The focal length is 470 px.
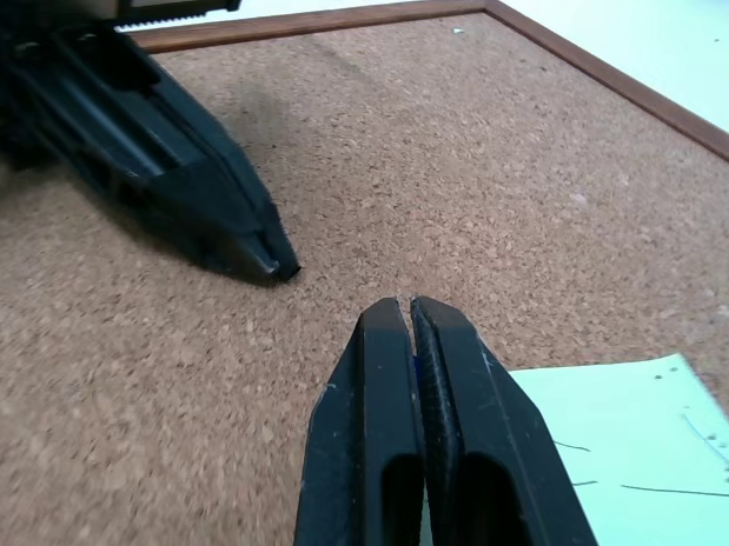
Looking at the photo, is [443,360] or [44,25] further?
[44,25]

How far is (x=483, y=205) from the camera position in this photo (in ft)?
0.494

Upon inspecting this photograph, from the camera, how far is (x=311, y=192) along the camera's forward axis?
145 millimetres

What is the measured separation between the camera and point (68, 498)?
0.082m

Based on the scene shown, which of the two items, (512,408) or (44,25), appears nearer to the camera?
(512,408)

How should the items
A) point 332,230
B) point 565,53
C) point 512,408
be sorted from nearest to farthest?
1. point 512,408
2. point 332,230
3. point 565,53

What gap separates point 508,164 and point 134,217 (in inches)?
4.89

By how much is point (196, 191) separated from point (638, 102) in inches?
8.02

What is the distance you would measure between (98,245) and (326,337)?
66 millimetres

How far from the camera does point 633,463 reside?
0.325ft

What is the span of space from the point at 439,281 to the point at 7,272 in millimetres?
110

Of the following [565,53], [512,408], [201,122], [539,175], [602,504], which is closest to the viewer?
[512,408]

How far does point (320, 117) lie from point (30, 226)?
0.101 metres

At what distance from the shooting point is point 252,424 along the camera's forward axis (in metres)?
0.096

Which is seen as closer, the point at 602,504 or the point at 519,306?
the point at 602,504

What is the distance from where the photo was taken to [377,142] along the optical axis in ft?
0.547

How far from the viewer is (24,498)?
0.268ft

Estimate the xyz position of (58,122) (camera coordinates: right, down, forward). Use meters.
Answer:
(-0.072, -0.035, 0.106)

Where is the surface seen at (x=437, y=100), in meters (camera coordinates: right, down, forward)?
(0.030, -0.072, 0.192)

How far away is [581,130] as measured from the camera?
191 millimetres

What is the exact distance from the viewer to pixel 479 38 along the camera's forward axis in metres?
0.240

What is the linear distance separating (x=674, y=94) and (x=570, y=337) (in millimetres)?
196

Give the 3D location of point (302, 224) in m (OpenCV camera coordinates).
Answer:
(-0.018, -0.014, 0.135)
